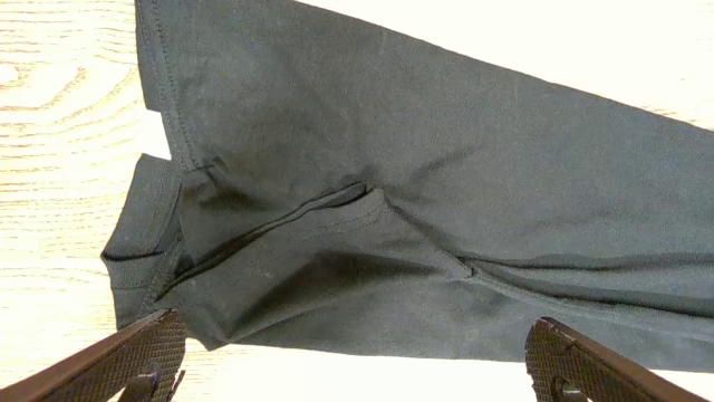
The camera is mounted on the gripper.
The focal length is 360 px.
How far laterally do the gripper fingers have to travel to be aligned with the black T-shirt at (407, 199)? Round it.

Right: 3 centimeters

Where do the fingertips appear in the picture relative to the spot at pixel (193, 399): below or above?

Above

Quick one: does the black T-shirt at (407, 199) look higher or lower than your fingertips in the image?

Higher

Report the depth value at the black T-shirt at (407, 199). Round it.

25 centimeters

